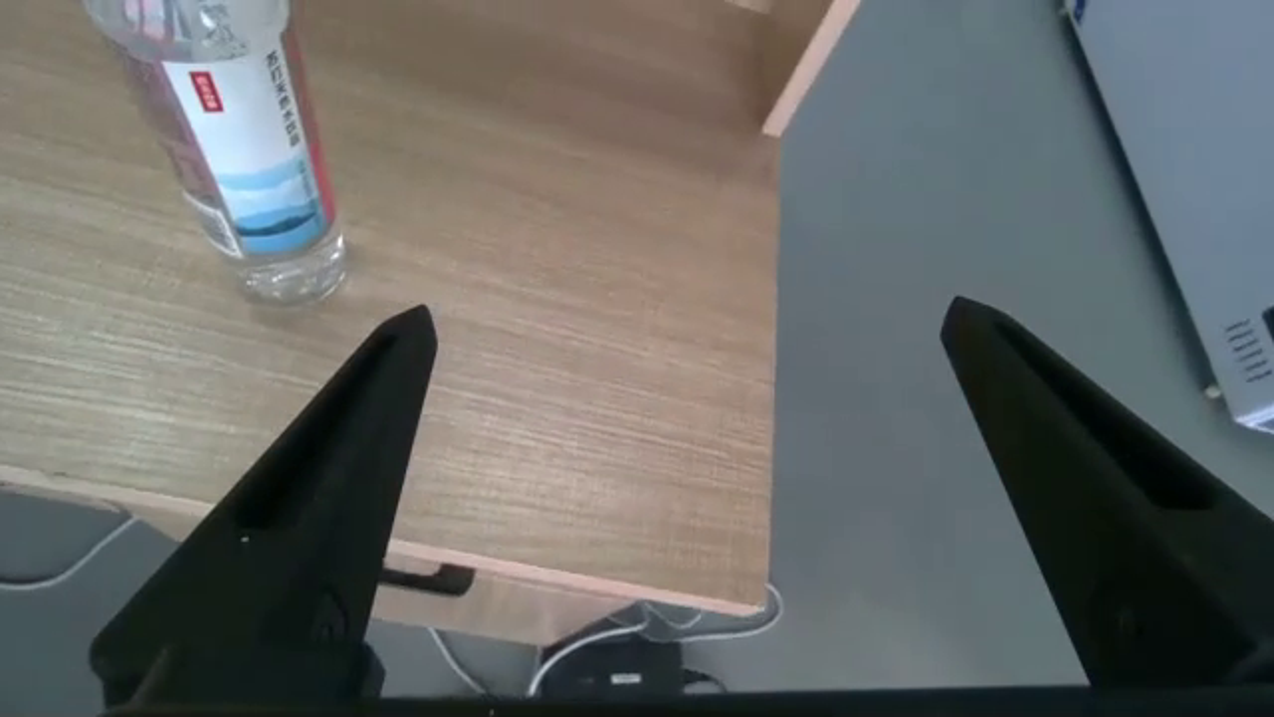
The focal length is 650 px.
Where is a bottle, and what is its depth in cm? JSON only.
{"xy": [210, 50], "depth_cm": 19.9}
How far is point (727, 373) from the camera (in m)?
0.35
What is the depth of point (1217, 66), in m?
1.59
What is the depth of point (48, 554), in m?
0.81
